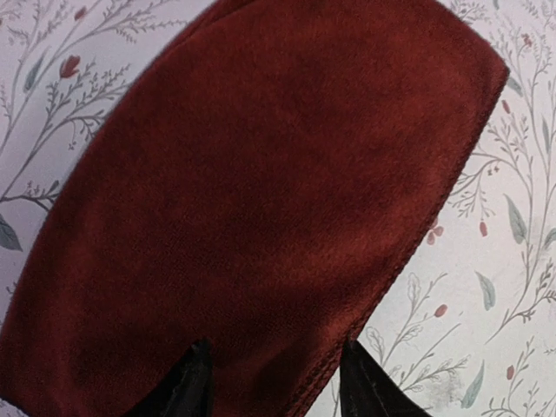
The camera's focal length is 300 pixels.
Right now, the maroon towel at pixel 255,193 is 6 centimeters from the gripper tips.
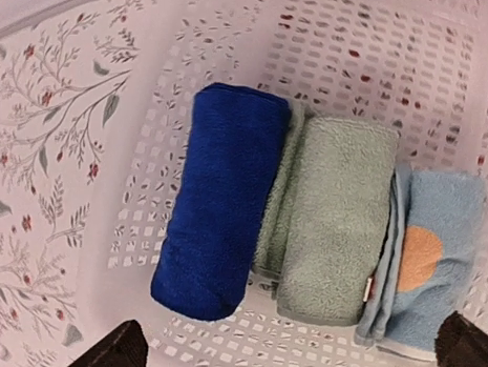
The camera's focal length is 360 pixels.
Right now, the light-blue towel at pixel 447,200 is 16 centimeters from the gripper tips.
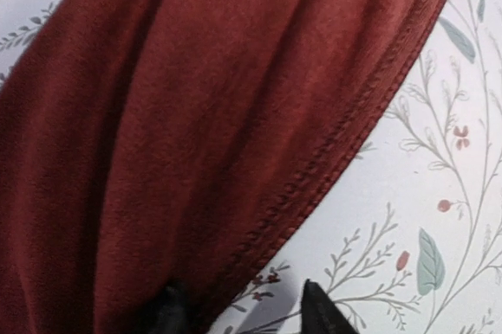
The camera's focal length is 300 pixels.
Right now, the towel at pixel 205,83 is 7 centimeters from the gripper tips.
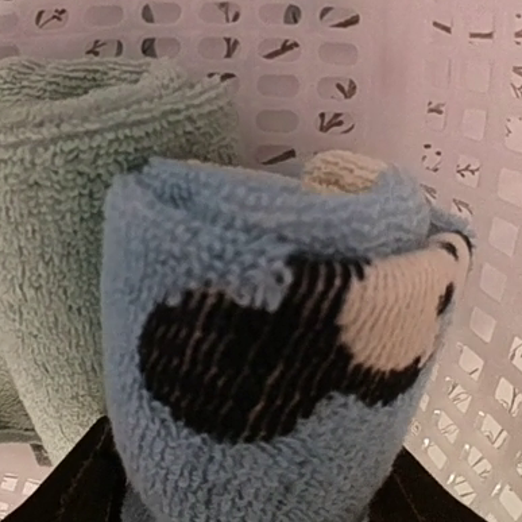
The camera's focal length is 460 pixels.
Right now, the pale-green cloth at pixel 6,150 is 8 centimeters from the gripper tips.
